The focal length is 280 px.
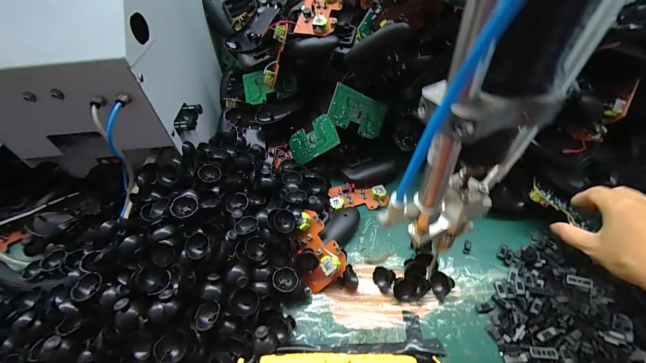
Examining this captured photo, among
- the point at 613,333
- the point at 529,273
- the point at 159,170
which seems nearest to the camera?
the point at 613,333

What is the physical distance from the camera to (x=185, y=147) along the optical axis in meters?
0.402

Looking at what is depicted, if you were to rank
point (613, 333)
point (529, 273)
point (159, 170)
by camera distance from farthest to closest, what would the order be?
point (159, 170) > point (529, 273) > point (613, 333)

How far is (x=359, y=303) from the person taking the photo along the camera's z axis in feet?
1.023

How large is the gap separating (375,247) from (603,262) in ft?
0.726

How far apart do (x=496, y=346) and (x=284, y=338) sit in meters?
0.213

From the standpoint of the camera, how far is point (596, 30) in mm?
136

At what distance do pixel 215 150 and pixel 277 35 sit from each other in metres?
0.185

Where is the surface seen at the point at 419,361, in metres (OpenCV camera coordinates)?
(0.089, 0.167, 0.255)

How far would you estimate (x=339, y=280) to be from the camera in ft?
1.066

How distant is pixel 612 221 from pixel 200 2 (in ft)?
2.176

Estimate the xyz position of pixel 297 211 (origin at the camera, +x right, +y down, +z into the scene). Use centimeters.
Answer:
(-3.2, 3.8, 35.2)

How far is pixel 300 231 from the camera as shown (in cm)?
34.5

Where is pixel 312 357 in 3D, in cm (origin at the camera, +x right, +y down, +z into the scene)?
(-1.0, 16.8, 26.3)

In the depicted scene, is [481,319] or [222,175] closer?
[481,319]

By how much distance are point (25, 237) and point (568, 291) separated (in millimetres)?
712

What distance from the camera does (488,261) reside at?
13.12 inches

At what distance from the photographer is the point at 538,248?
33.5 centimetres

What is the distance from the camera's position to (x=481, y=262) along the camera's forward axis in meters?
0.334

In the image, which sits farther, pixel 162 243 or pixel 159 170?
pixel 159 170

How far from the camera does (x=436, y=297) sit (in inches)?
12.21

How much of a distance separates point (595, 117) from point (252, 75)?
49.5cm

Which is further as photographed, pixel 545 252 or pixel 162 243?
pixel 545 252
